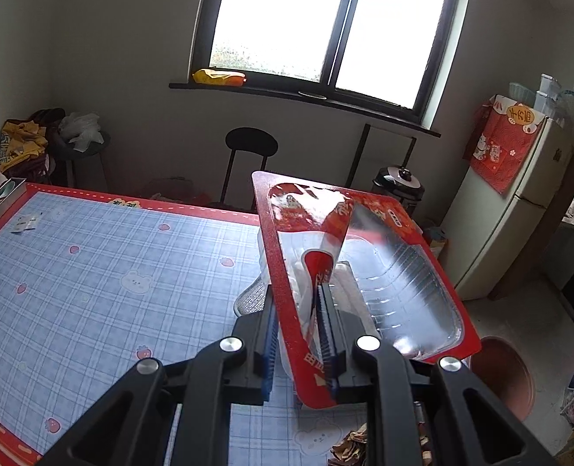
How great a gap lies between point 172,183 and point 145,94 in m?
0.512

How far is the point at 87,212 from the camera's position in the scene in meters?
0.560

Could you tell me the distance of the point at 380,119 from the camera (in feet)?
4.499

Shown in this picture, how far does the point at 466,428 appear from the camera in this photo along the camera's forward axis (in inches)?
1.53

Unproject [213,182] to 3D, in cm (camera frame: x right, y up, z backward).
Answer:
(-41.0, 28.1, -145.7)

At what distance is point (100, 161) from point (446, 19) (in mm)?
2211

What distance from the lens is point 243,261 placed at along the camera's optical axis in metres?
0.556

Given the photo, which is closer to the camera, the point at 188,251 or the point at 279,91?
the point at 188,251

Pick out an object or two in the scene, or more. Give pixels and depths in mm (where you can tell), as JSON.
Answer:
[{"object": "table", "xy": [90, 279], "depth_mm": 419}, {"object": "clear plastic tray", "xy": [362, 262]}]

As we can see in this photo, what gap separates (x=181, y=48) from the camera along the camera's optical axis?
0.978m

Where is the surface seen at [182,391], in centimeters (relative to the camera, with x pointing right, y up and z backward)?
(-3.0, -4.5, -6.3)

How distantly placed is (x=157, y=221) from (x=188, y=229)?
8.4cm

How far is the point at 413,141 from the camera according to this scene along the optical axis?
147.6 centimetres

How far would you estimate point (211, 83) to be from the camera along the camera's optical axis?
3.631 ft

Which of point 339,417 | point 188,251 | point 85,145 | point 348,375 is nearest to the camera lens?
point 348,375

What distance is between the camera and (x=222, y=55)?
3.770ft

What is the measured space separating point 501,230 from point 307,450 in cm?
157.2

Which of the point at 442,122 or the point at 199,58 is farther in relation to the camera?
the point at 442,122
